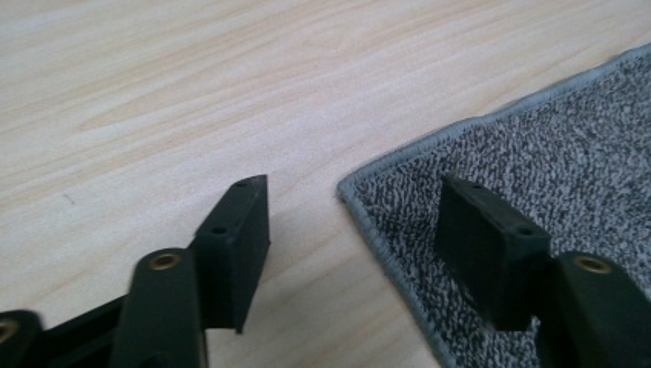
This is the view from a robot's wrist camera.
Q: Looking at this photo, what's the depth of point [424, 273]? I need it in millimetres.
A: Roughly 111 mm.
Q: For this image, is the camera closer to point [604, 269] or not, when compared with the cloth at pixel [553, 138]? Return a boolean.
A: True
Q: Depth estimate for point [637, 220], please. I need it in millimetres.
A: Roughly 122 mm.
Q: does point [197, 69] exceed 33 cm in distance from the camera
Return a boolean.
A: False
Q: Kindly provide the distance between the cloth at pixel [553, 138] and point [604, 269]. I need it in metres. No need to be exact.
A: Roughly 0.09 m.
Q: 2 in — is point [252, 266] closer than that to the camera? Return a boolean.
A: False
